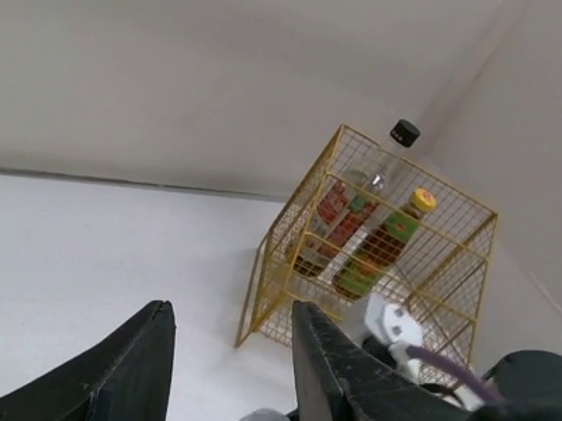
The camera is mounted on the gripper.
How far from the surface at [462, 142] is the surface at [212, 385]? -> 65.5 cm
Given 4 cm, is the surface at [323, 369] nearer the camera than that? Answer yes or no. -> no
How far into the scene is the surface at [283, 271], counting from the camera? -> 68.2 cm
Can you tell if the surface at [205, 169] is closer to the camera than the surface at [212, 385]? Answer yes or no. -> no
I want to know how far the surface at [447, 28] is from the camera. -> 89.0 cm
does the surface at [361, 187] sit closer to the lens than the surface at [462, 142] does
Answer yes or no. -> yes
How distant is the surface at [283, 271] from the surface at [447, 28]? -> 48.8 cm
